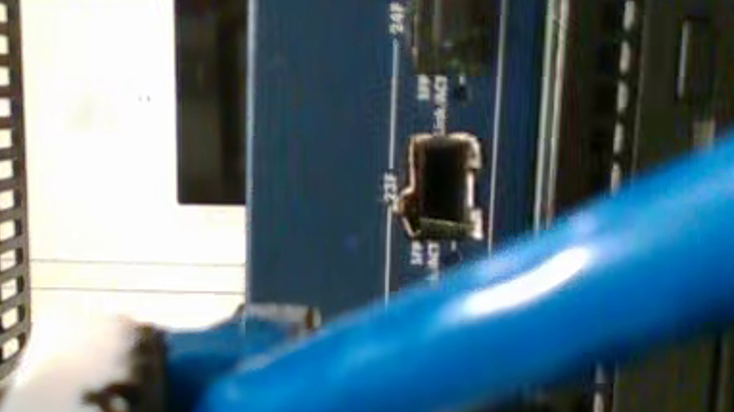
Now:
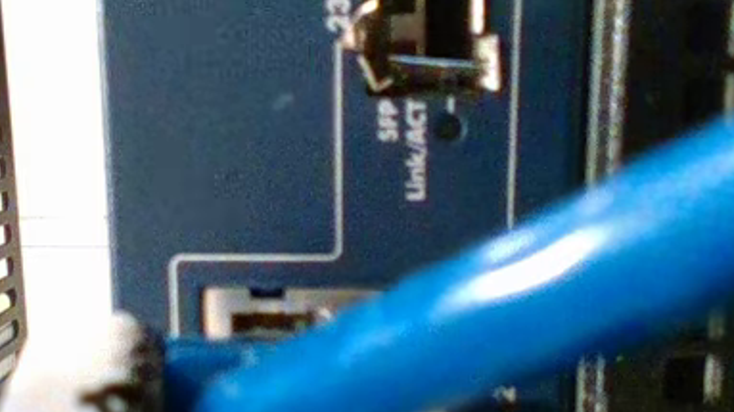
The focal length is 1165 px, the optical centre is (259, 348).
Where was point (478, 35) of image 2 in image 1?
[470, 208]
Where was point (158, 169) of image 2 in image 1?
[279, 276]
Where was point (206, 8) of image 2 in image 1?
[313, 186]
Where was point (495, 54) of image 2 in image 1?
[480, 219]
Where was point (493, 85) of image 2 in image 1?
[478, 236]
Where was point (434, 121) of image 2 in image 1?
[443, 254]
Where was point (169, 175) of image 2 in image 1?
[285, 280]
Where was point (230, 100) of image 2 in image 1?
[325, 238]
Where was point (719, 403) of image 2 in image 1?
out of view
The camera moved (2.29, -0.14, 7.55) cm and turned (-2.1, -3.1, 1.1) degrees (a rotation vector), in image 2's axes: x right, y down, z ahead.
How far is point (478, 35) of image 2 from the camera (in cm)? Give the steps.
Match in image 1: (470, 208)
Lens distortion: small
Corrected for the turn = (470, 208) rotated by (2.1, 3.1, -1.1) degrees = (534, 158)
Disparity in y = 158 - 35 = 123 px
Pixels from centre = 158 - 348 = -190 px
Depth = (focal length * move down - pixels from centre * move ahead) / disparity = (1165 * (-0.14) - (-190) * 7.55) / 123 = (-163.1 - (-1434.5)) / 123 = 1271.4 / 123 = 10.3 cm
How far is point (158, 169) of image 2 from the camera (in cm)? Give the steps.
Match in image 1: (279, 276)
Lens distortion: small
Corrected for the turn = (279, 276) rotated by (2.1, 3.1, -1.1) degrees = (341, 232)
Disparity in x = 341 - 158 = 183 px
Pixels from centre = 341 - 259 = 82 px
Depth = (focal length * move right - pixels from centre * move ahead) / disparity = (1165 * 2.29 - 82 * 7.55) / 183 = (2667.85 - 619.1) / 183 = 2048.75 / 183 = 11.2 cm
